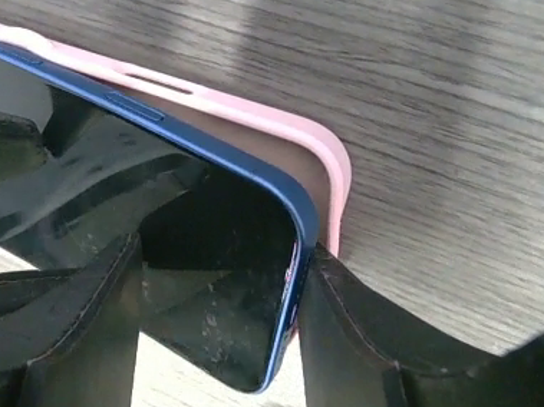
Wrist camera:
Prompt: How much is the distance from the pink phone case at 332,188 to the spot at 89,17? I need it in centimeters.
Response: About 8.0 centimeters, straight-line.

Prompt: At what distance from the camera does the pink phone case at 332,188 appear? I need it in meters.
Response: 0.139 meters, roughly.

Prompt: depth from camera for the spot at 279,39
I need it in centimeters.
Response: Approximately 13.3 centimeters.

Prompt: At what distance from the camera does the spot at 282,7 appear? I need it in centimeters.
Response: It's about 13.0 centimeters away.

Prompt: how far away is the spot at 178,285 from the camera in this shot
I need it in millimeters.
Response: Roughly 150 millimeters from the viewpoint.

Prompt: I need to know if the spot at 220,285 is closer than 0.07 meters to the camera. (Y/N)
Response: N

